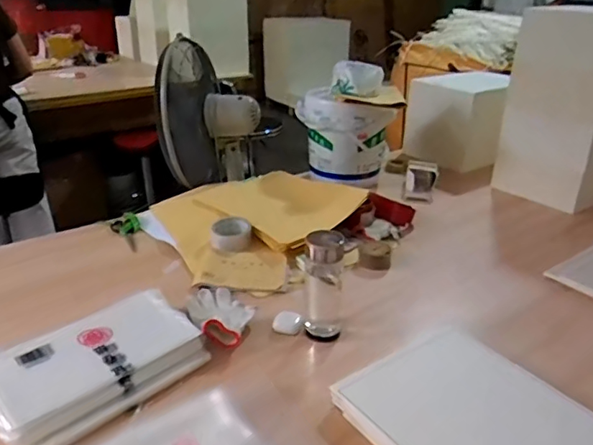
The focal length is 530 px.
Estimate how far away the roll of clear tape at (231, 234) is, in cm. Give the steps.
Edges: (210, 234), (252, 234)
Physical size ~ 9.6 cm
Size in the image = 252 - 210 = 42 px
Depth = focal length * physical size / size in the image = 530 * 9.6 / 42 = 121.1 cm
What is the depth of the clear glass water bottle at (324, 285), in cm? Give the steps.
Edges: (325, 230), (322, 341)
Physical size ~ 19.1 cm
Size in the image = sqrt((325 - 322)**2 + (341 - 230)**2) = 111 px
Depth = focal length * physical size / size in the image = 530 * 19.1 / 111 = 91.2 cm
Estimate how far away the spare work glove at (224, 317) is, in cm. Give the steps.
Edges: (189, 297), (242, 336)
Physical size ~ 12.1 cm
Size in the image = sqrt((242 - 189)**2 + (336 - 297)**2) = 66 px
Depth = focal length * physical size / size in the image = 530 * 12.1 / 66 = 97.2 cm
